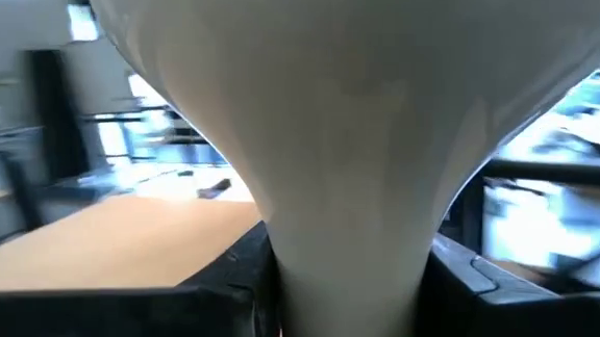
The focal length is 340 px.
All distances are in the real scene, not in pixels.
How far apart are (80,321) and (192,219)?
104.4cm

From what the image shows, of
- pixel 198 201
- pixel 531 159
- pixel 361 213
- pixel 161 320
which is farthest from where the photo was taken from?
pixel 198 201

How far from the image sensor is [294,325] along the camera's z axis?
0.264 ft

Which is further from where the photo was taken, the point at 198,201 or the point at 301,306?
the point at 198,201

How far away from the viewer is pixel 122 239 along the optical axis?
0.940 metres

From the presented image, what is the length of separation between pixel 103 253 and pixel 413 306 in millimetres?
984

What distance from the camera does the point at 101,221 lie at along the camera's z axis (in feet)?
3.566

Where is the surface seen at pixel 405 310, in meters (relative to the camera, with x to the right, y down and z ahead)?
(0.023, 0.031, 0.074)

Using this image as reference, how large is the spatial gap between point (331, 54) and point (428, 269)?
0.050 m

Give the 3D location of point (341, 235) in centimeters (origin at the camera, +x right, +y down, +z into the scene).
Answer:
(0.8, 1.3, 6.3)

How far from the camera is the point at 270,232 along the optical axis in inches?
2.79

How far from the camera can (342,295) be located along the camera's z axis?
0.070 m

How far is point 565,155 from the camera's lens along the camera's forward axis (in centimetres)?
75.2

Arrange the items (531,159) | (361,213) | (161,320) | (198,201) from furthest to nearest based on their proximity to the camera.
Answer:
(198,201) → (531,159) → (361,213) → (161,320)

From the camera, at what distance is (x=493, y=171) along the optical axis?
78.6 cm

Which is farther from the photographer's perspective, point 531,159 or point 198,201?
point 198,201

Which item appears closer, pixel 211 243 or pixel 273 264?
pixel 273 264

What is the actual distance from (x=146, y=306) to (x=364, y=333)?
54mm

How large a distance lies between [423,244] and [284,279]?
0.102 ft

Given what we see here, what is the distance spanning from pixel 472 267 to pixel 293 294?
0.038 m

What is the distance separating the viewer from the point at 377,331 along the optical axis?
74 mm

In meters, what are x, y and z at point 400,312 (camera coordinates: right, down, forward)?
(0.022, 0.032, 0.073)

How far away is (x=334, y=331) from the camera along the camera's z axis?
0.246 feet
